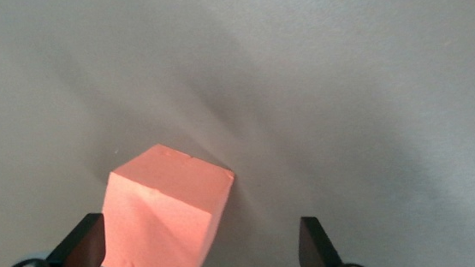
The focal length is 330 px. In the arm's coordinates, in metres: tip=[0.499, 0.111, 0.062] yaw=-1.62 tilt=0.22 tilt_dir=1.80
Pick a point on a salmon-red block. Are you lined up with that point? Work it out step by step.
Salmon-red block: pixel (165, 228)
Going straight down, the gripper lands at: (207, 224)
Error right in the picture: about -0.023 m
Error up in the picture: about -0.004 m
Picture right, in the arm's axes = (cos(yaw), sin(yaw)) = (cos(-1.62), sin(-1.62)) = (-0.049, -0.999)
Picture up, in the arm's axes = (-sin(yaw), cos(yaw)) = (0.999, -0.049)
Move = error right * picture right + error up * picture up = -0.023 * (-0.049, -0.999) + (-0.004) * (0.999, -0.049) = (-0.003, 0.023) m
New position = tip + move = (0.499, 0.111) + (-0.003, 0.023) = (0.496, 0.134) m
Length of the move = sqrt((-0.003)^2 + 0.023^2) = 0.023 m
Lined up (within 0.02 m)? 0.023 >= 0.02, so no
